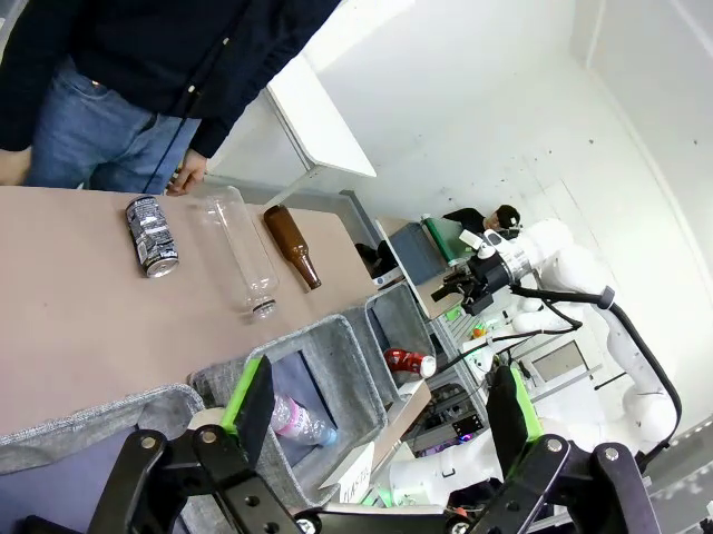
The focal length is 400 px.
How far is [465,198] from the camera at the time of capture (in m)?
3.255

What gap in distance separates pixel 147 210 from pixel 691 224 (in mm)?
3512

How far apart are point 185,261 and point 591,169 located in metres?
3.134

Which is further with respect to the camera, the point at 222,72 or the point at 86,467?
the point at 222,72

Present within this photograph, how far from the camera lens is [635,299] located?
269.4cm

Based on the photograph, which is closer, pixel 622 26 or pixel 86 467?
pixel 86 467

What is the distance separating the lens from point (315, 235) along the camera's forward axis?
1015mm

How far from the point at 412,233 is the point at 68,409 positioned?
175.4 centimetres

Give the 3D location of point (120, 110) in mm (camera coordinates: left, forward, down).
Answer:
(373, 529, -257)

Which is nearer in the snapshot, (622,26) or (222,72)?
(222,72)

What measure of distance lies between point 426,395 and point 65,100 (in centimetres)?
107.2

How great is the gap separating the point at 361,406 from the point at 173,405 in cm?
38.1

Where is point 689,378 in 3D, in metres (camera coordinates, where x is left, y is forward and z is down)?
(-2.789, 2.487, 0.889)

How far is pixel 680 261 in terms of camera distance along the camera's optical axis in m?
2.494

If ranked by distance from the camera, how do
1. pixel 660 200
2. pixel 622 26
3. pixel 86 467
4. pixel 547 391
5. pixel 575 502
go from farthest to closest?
1. pixel 660 200
2. pixel 622 26
3. pixel 547 391
4. pixel 86 467
5. pixel 575 502

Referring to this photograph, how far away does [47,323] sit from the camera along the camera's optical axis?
366 millimetres

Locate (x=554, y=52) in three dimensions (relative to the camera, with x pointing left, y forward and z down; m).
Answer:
(-1.632, 2.717, -1.819)

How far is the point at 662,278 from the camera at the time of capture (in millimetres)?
2579

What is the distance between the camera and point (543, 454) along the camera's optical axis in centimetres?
8.6

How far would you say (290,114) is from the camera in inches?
52.63

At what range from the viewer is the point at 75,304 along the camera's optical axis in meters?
0.410

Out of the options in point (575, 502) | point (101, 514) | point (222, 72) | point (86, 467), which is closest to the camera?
point (101, 514)

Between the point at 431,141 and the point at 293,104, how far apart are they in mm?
2140
